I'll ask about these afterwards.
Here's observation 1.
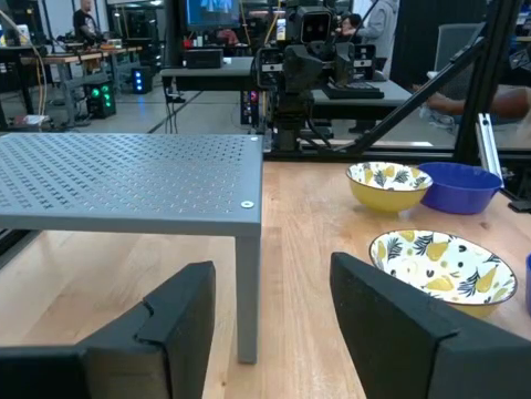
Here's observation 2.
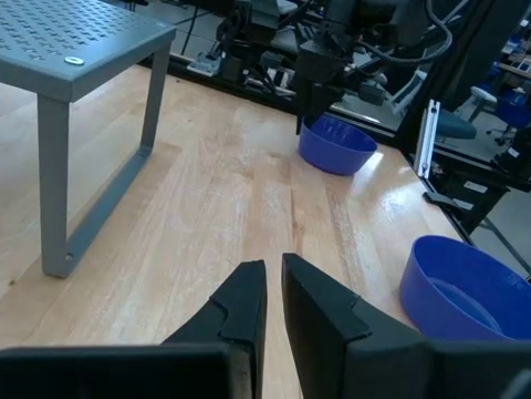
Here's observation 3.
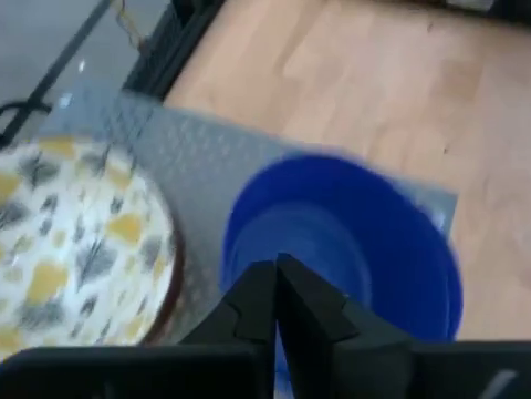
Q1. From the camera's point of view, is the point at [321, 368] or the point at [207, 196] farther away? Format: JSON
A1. {"estimate": "point at [207, 196]"}

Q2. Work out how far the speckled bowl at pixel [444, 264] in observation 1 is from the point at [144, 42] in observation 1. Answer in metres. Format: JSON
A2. {"estimate_m": 4.693}

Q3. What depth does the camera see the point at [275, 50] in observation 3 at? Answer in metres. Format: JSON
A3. {"estimate_m": 0.468}

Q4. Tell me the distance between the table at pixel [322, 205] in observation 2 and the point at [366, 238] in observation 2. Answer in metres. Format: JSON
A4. {"estimate_m": 0.066}

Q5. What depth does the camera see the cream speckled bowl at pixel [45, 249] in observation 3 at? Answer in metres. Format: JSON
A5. {"estimate_m": 0.200}

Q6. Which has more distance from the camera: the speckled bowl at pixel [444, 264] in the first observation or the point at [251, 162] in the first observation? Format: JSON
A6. {"estimate": "speckled bowl at pixel [444, 264] in the first observation"}

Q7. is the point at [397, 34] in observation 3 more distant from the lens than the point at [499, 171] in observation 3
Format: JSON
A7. {"estimate": true}

